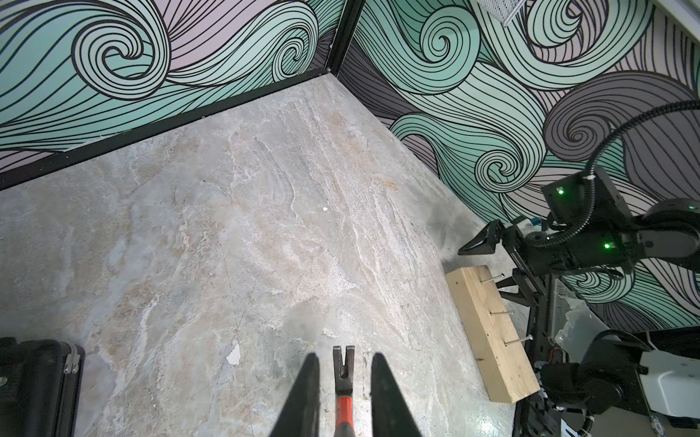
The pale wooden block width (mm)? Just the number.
89
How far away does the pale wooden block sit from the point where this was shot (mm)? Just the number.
416
